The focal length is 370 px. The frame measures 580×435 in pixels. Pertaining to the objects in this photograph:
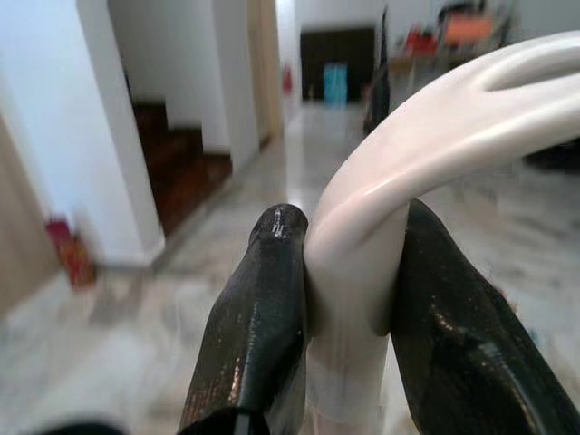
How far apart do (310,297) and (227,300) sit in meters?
0.020

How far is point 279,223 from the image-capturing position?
0.077 meters

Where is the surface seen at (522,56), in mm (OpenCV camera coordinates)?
(40, -27, 63)

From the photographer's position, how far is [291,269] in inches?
2.52

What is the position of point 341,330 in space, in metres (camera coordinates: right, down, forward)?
(0.011, 0.025, 0.076)

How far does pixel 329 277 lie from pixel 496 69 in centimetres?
4.7

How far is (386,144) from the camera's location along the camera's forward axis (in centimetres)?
6.2

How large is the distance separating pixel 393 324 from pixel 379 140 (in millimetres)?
38

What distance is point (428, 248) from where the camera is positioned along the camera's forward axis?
6.9 cm

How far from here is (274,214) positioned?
0.278ft

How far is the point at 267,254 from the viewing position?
67 millimetres

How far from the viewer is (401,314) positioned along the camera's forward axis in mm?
70

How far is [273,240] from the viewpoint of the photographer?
71 millimetres

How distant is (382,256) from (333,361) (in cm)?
3.5

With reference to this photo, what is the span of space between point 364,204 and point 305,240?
1.8cm

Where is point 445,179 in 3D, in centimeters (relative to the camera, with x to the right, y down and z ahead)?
(2.4, -0.5, 5.6)

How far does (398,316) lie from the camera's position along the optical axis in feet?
0.232

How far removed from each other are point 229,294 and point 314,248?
0.017 meters
